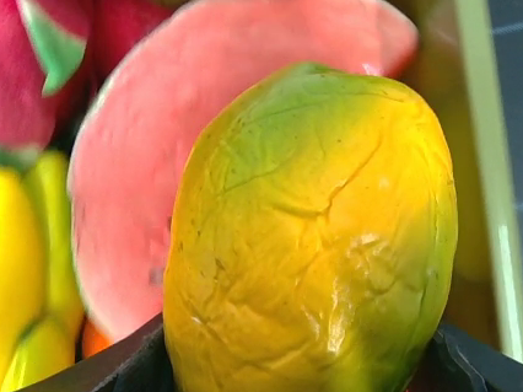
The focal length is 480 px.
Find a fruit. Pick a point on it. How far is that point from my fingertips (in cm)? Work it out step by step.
Where the fingertips would meet: at (300, 307), depth ≈ 14.9 cm
Fruit: at (314, 221), depth ≈ 8.6 cm
Ahead = object depth - fingertip depth = 8.6 - 14.9 = -6.3 cm
Right of the fingertips ≈ 0.4 cm
Down from the fingertips ≈ -2.3 cm
Total distance = √(ahead² + right² + down²) = √((-6.3)² + 0.4² + (-2.3)²) = 6.7 cm
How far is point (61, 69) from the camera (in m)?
0.147
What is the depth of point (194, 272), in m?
0.092
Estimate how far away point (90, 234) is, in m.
0.161
